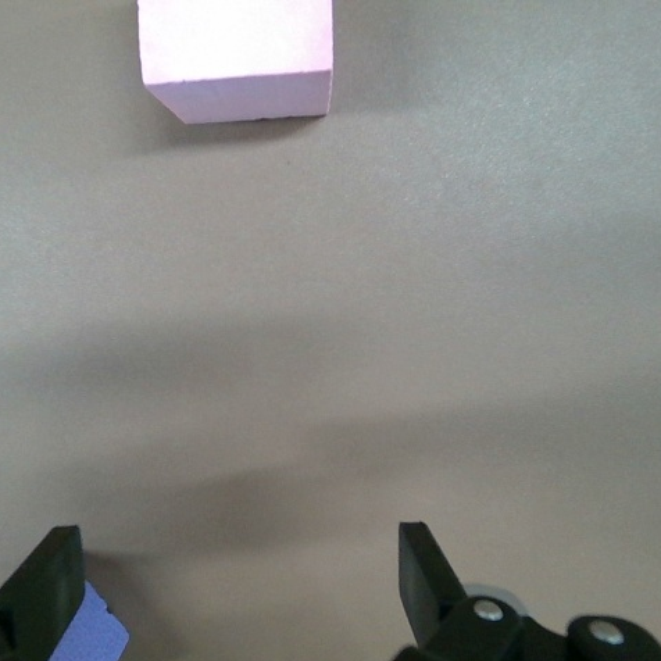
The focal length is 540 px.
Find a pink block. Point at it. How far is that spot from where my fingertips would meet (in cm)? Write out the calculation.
Where the fingertips would meet: at (242, 531), depth: about 16.4 cm
Pink block: at (221, 59), depth: about 16.3 cm
Ahead = object depth - fingertip depth = 16.3 - 16.4 = -0.1 cm
Right of the fingertips: about -0.7 cm
Down from the fingertips: about -14.4 cm
Total distance = sqrt(ahead^2 + right^2 + down^2) = sqrt((-0.1)^2 + (-0.7)^2 + (-14.4)^2) = 14.4 cm
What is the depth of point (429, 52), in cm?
21.6
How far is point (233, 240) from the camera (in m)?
0.235
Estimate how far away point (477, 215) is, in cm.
22.5
